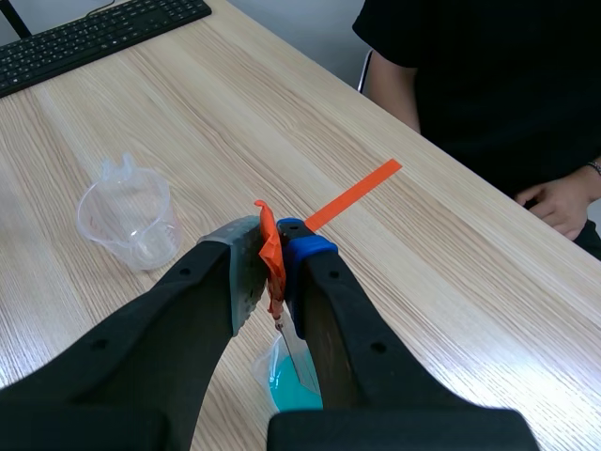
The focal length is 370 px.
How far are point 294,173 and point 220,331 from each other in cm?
41.2

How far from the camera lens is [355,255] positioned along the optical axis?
1.422 feet

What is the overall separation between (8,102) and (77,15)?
0.427 metres

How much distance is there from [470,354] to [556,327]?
0.100 m

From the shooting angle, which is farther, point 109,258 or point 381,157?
point 381,157

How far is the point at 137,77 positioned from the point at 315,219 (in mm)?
416

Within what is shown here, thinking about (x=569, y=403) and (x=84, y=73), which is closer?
(x=569, y=403)

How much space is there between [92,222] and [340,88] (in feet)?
1.347

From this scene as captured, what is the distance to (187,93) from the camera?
59.3 centimetres

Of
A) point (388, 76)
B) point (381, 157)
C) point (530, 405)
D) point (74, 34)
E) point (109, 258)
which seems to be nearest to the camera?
point (530, 405)

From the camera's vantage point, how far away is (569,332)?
380mm

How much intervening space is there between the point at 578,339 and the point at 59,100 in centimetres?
78.7

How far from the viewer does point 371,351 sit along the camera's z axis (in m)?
0.065

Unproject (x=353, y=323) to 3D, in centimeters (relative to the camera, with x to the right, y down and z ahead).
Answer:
(0.9, 2.0, 7.2)

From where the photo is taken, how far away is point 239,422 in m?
0.343

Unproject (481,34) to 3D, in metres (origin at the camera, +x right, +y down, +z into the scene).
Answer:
(0.224, -0.243, 0.465)

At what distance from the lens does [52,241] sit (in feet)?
1.484

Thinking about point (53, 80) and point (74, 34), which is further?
point (74, 34)

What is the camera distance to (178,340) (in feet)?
0.259

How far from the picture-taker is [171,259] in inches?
17.09

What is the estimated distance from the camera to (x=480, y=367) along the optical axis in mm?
364

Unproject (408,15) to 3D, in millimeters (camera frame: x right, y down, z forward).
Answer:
(144, -292, 511)

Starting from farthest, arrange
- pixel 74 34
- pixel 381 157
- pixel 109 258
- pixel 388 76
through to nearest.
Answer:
1. pixel 74 34
2. pixel 388 76
3. pixel 381 157
4. pixel 109 258
